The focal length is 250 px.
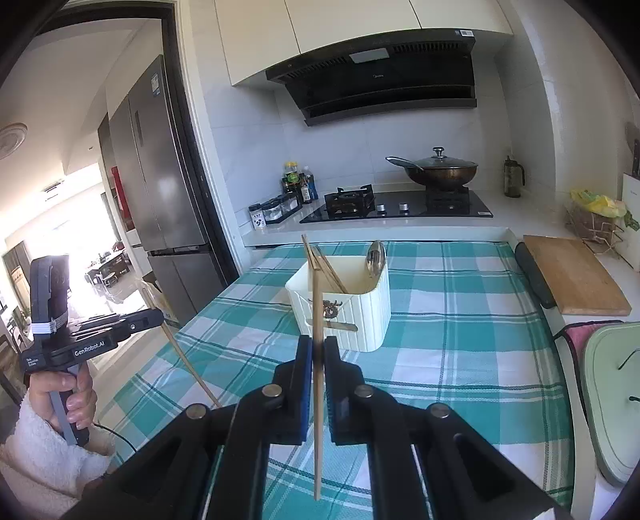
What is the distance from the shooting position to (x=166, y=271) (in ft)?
4.641

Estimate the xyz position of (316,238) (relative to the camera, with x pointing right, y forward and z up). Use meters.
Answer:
(0.002, 0.880, 0.139)

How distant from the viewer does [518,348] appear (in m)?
0.300

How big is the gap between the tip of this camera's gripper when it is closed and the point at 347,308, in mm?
246

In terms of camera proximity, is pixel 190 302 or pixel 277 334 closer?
pixel 277 334

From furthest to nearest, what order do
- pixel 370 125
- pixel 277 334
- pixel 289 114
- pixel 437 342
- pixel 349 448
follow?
pixel 289 114 → pixel 370 125 → pixel 277 334 → pixel 437 342 → pixel 349 448

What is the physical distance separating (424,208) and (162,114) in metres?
1.218

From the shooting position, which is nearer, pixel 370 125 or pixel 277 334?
pixel 277 334

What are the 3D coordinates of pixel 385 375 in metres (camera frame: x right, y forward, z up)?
(0.111, 0.356, -0.155)

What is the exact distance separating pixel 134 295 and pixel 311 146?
410.6 cm

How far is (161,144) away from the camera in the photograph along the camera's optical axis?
34.62 inches

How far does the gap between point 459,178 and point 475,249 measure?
0.319 meters

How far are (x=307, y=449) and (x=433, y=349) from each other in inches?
10.16

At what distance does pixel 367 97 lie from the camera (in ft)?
2.962

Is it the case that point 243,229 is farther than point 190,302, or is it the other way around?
point 190,302

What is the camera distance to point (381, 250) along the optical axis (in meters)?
0.419

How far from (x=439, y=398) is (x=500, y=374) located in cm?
11.1

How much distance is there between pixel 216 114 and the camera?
815 mm

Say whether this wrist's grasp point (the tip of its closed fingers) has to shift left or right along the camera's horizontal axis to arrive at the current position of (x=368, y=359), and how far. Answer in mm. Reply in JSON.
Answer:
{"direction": "right", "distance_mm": 88}

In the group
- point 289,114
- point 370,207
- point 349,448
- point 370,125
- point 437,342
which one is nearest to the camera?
point 349,448

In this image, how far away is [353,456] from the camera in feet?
0.821

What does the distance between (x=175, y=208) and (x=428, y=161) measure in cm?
116.1

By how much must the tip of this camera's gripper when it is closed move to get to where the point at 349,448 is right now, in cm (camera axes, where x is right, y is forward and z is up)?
(4.3, 13.2, -18.7)

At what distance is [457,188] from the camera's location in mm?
785

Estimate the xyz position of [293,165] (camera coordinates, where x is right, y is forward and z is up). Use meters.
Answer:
(-0.127, 1.268, 0.622)

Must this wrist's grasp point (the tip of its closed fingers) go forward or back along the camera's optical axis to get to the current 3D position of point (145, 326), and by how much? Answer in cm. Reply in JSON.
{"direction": "forward", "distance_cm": 7.7}

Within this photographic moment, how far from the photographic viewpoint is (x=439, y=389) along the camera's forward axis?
302 millimetres
